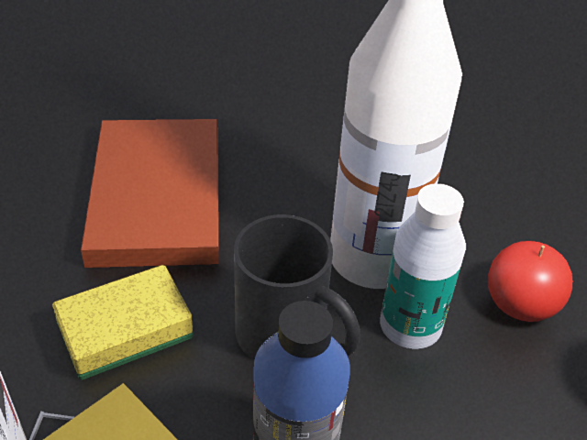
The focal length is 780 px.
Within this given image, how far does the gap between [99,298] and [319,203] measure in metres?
0.22

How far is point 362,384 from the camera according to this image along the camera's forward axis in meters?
0.57

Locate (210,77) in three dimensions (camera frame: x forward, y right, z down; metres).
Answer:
(0.835, -0.089, -0.152)

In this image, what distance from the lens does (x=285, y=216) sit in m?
0.56

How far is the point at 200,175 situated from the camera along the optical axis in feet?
2.26

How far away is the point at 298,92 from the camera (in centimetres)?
82.3

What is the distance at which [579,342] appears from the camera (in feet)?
1.98

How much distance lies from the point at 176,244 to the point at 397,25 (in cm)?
25.5

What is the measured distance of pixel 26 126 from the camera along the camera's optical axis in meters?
0.76

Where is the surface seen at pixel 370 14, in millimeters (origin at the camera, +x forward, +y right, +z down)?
(942, 92, -248)

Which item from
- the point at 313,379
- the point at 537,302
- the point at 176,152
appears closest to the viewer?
the point at 313,379

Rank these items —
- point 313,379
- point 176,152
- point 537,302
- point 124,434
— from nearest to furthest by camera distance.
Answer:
point 313,379, point 124,434, point 537,302, point 176,152

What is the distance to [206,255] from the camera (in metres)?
0.64

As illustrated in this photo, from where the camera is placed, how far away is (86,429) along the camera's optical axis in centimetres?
46.9

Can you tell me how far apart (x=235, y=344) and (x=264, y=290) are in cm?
8.9

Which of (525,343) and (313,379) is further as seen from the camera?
(525,343)

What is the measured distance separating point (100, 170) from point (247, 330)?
0.22m

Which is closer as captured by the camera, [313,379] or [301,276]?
[313,379]

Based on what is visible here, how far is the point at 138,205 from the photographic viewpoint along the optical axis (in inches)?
25.95

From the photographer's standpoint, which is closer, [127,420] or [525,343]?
[127,420]

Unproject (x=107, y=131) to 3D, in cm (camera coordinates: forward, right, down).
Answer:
(72.8, -17.3, -8.2)

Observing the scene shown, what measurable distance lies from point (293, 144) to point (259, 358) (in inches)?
13.42

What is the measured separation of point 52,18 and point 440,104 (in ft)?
1.85
